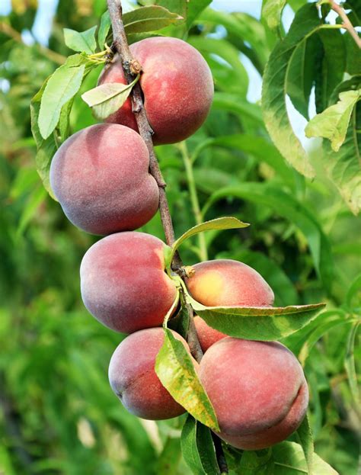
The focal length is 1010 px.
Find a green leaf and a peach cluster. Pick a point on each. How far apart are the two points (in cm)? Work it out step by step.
Green leaf: pixel (280, 90), depth: about 74.7 cm
Peach cluster: pixel (138, 260), depth: about 60.0 cm
Gap across the image: about 15.7 cm
Depth gap = 74.7 - 60.0 = 14.7 cm
Distance = sqrt(gap across the image^2 + depth gap^2) = sqrt(15.7^2 + 14.7^2) = 21.5 cm
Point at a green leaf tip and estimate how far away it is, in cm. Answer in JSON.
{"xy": [183, 380], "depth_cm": 56.6}
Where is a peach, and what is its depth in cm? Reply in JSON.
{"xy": [167, 88], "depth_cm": 63.3}
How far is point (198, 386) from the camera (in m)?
0.56
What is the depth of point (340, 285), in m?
1.07
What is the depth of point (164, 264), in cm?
61.0
